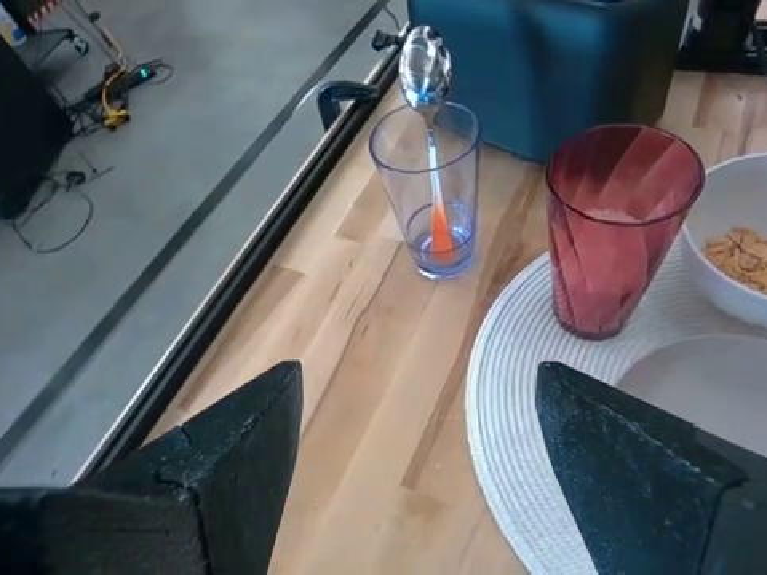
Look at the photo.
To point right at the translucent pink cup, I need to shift 163 millimetres to the right and 12 millimetres up.
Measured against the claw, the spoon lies right.
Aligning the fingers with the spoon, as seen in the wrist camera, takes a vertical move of 85 millimetres up.
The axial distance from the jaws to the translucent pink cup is 265 millimetres.
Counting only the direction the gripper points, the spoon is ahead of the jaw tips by 353 millimetres.
